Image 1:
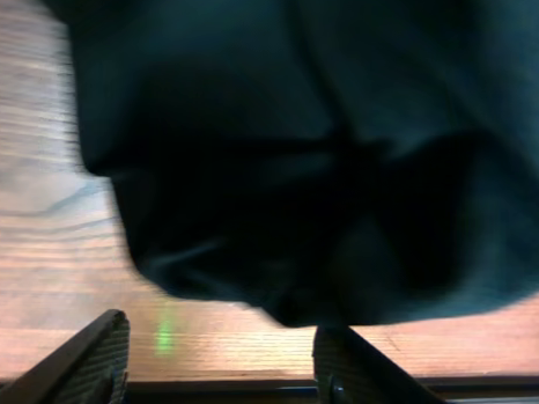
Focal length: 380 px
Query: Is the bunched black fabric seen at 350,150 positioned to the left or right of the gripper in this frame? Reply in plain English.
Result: Looks like right.
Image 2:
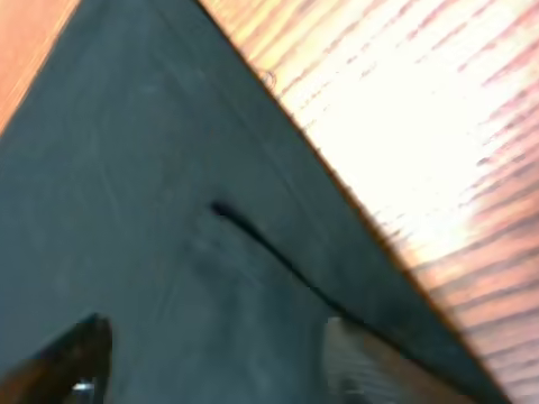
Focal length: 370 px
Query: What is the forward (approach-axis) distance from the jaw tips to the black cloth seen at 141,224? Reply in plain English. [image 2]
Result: 11.6 cm from the fingertips.
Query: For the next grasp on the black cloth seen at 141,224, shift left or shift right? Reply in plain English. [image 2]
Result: Pretty sure it's left.
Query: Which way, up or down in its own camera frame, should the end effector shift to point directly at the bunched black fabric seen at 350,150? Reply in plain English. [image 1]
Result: That's a move up.
